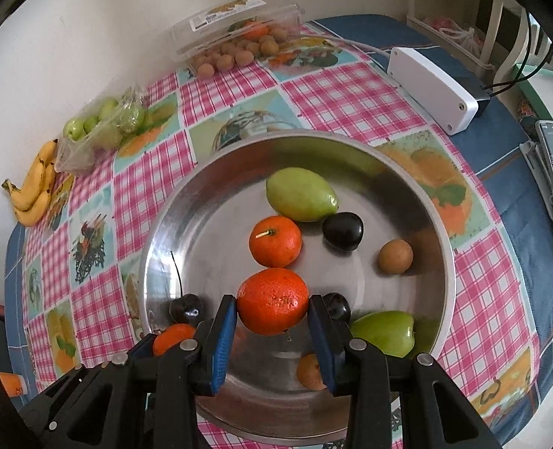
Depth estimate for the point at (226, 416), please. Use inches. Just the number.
4.6
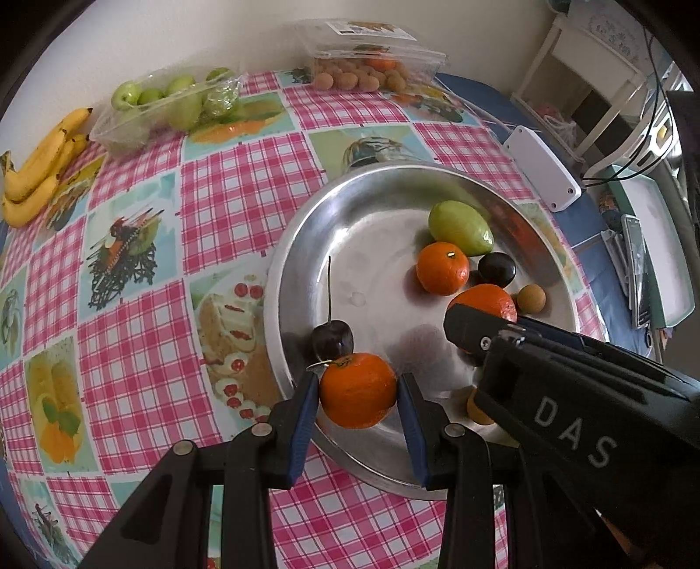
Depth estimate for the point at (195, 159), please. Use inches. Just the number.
7.5
